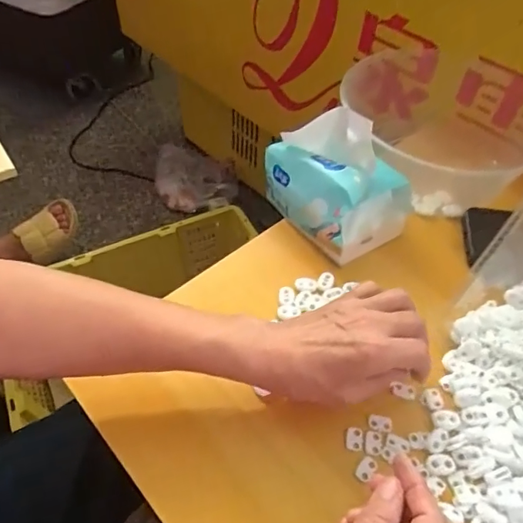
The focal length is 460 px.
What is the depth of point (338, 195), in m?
0.443
